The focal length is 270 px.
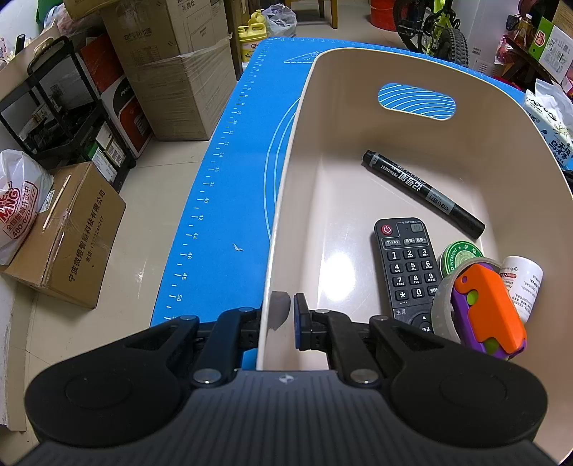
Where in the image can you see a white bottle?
(523, 283)

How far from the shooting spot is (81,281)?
591 mm

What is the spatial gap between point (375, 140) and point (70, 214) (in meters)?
0.74

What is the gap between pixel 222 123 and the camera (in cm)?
30.7

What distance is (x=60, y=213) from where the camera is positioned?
0.54 metres

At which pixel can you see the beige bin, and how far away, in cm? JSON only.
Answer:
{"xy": [287, 186], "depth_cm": 11.5}

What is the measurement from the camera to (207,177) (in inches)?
10.47

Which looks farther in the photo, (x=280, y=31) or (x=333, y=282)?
(x=280, y=31)

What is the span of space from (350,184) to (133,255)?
2.387ft

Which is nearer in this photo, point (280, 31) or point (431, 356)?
point (431, 356)

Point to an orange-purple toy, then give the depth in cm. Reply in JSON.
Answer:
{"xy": [491, 312], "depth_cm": 12.3}

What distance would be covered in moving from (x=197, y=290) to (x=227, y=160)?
143 millimetres

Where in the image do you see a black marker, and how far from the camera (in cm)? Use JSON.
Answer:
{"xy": [423, 193], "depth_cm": 23.2}

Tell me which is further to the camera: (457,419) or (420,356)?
(420,356)

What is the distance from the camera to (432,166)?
25.3cm

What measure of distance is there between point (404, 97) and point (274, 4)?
1.74m

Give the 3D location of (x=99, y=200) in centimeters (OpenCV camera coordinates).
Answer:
(-57.4, -10.2, 66.6)

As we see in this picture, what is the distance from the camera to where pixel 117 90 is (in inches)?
26.91

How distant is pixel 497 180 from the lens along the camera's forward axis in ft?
0.65

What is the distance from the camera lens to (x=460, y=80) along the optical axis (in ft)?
0.56

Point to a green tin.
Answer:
[460,256]

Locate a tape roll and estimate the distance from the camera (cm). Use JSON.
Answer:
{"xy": [442, 305], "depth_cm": 15.6}

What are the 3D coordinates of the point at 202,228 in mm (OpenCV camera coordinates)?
(-78, -6, 238)
